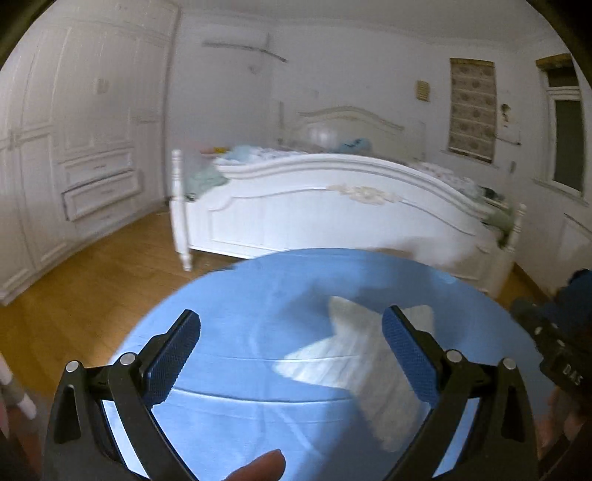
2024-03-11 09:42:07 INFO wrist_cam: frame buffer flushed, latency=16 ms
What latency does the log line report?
16 ms
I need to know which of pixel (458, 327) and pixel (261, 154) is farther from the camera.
pixel (261, 154)
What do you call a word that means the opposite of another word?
An antonym
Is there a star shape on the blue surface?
Yes, there is a pale star shape on the blue surface.
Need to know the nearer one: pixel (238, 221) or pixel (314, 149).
pixel (238, 221)
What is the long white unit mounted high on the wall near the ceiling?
It is an air conditioner.
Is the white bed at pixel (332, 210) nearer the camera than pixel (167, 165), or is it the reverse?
the white bed at pixel (332, 210)
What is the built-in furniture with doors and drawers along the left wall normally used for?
It is normally used for storing clothes and other belongings.
